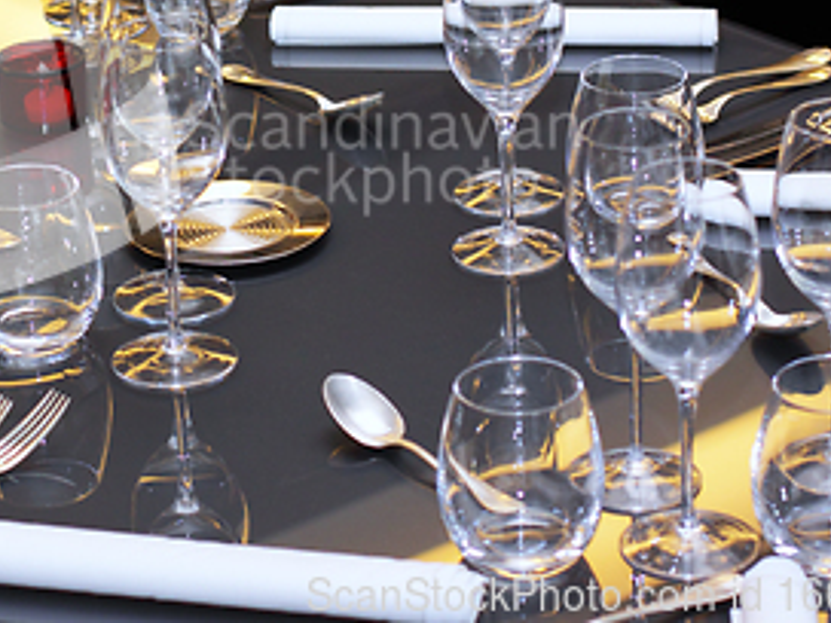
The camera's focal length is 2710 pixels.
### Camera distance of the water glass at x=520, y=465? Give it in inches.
The depth is 48.3 in.

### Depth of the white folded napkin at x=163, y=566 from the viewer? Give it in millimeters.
Close to 1286 mm.

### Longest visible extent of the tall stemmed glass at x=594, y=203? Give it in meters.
I'd put the tall stemmed glass at x=594, y=203 at 0.225 m.

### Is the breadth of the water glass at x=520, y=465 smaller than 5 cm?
no

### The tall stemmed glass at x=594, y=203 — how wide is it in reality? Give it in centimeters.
7.2 cm wide.

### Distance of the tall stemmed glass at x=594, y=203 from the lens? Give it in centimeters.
132.4 cm from the camera.

